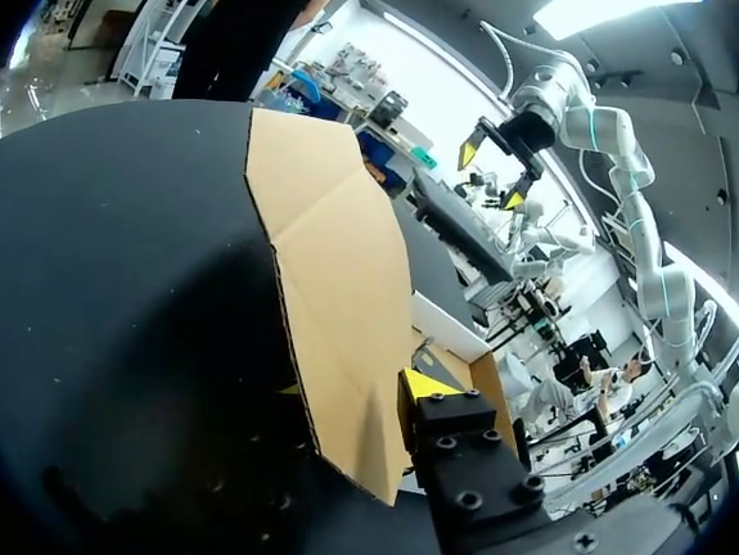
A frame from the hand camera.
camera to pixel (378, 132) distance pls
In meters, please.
~3.91 m

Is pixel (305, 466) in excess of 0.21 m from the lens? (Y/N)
N

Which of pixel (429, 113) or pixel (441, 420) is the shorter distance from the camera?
Pixel (441, 420)

